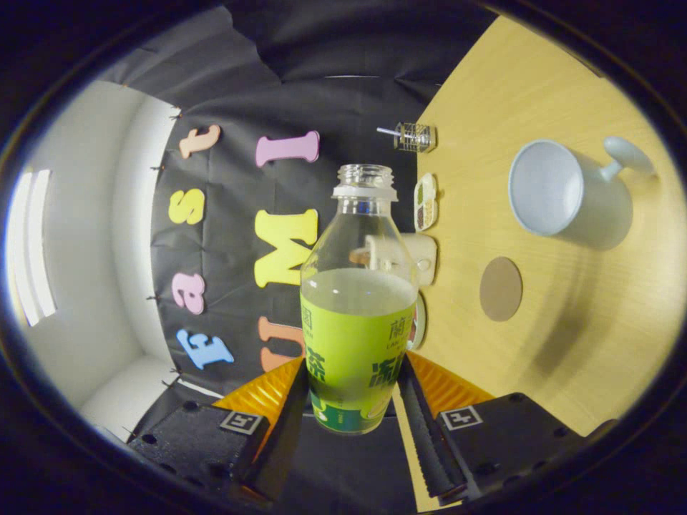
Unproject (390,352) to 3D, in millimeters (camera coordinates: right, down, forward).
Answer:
(23, 55, 105)

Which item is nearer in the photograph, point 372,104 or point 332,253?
point 332,253

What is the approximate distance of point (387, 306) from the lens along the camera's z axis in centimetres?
9.8

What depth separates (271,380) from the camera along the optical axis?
0.341 feet

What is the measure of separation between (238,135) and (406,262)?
1.094 m

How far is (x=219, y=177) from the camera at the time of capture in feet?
2.798

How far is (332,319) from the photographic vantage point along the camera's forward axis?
0.325ft

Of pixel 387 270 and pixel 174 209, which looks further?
pixel 174 209

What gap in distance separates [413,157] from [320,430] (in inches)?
54.26

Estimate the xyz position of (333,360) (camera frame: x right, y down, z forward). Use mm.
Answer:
(-5, 58, 104)

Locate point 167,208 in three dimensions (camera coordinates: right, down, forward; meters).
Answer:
(-0.880, -0.284, 0.870)

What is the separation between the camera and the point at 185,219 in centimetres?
87.6

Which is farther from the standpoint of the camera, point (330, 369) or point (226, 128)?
point (226, 128)

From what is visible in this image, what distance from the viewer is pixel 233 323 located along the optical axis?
0.908 m

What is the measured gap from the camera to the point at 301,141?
82.3 cm

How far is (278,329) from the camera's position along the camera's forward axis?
2.922 feet

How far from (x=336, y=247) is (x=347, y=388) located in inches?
3.41

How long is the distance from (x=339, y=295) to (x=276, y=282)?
0.828 m

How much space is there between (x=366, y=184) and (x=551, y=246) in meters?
0.249

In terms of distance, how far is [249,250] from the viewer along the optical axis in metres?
0.875

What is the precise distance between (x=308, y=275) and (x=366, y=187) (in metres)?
0.055
